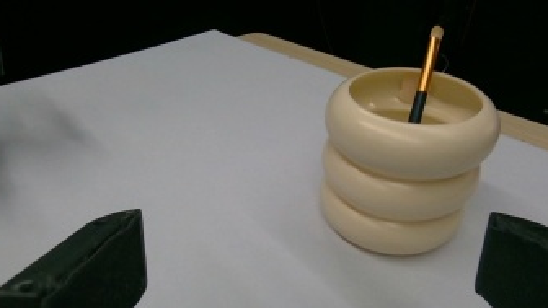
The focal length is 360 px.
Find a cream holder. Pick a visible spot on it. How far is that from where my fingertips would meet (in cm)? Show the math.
Where the fingertips would meet: pixel (303, 216), depth ≈ 11.2 cm
Cream holder: pixel (402, 167), depth ≈ 19.6 cm
Ahead = object depth − fingertip depth = 19.6 − 11.2 = 8.4 cm
Right of the fingertips ≈ 6.1 cm
Down from the fingertips ≈ -2.2 cm
Straight-line distance = √(ahead² + right² + down²) = √(8.4² + 6.1² + (-2.2)²) = 10.6 cm
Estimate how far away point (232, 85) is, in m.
0.466
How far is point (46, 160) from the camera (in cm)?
35.0
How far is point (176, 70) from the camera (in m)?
0.511
